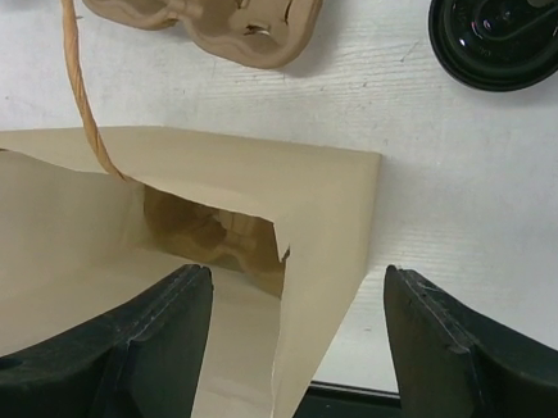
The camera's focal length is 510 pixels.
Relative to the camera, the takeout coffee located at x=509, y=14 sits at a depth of 0.278 m.
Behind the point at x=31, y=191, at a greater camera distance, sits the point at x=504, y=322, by 0.089 m.
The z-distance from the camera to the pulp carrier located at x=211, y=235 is 0.425 m.
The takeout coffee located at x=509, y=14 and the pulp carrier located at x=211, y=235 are 0.274 m apart.
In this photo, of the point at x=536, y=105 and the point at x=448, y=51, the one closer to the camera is the point at x=448, y=51.
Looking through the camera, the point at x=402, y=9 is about 0.391 m away.
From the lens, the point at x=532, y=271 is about 0.397 m away.
